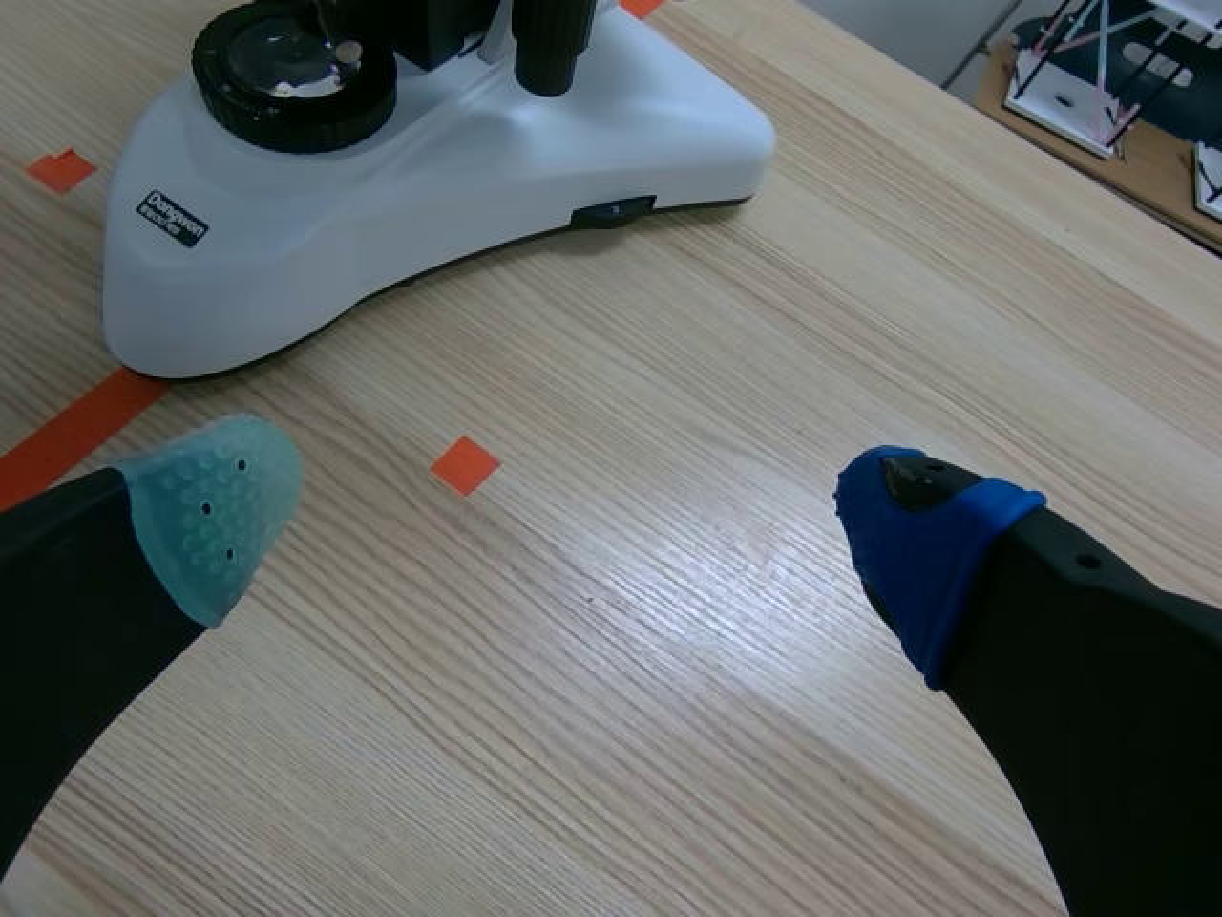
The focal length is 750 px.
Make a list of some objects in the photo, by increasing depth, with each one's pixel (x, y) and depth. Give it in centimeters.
1. white microscope: [314, 159]; 24.9 cm
2. orange tape: [52, 451]; 26.0 cm
3. orange tape: [464, 465]; 29.2 cm
4. orange tape: [62, 172]; 30.8 cm

